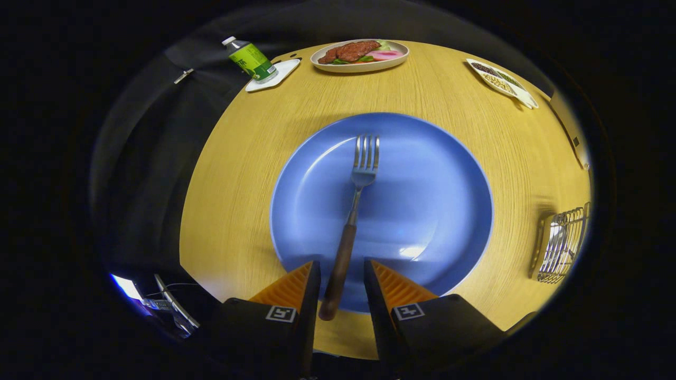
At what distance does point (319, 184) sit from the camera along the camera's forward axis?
175mm

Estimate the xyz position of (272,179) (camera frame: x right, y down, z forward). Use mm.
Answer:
(-90, -26, 207)

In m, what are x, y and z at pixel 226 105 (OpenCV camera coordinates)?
(-0.529, -0.480, 0.542)

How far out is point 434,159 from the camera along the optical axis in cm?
15.2

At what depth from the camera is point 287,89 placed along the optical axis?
259 mm

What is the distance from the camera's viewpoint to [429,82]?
186 millimetres

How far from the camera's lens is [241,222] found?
0.674ft

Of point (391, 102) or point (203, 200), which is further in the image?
point (203, 200)

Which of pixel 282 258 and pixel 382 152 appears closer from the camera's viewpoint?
pixel 282 258

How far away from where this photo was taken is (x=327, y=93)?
0.225m

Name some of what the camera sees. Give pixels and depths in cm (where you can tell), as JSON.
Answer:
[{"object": "small white tray", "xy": [282, 71]}, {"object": "fork", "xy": [353, 211], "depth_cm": 15.6}, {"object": "round wooden table", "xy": [238, 211], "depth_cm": 21.1}, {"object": "white divided dish", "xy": [502, 80]}, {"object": "wire cutlery holder", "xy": [562, 245]}, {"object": "green-labelled bottle", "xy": [250, 59]}]

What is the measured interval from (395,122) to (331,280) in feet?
0.597

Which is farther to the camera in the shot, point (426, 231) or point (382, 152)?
point (382, 152)

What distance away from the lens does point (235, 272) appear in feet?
0.628

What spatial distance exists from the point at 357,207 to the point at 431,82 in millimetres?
252

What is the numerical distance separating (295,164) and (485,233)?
194 mm

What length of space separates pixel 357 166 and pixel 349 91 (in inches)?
6.08

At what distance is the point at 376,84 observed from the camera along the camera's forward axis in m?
0.207
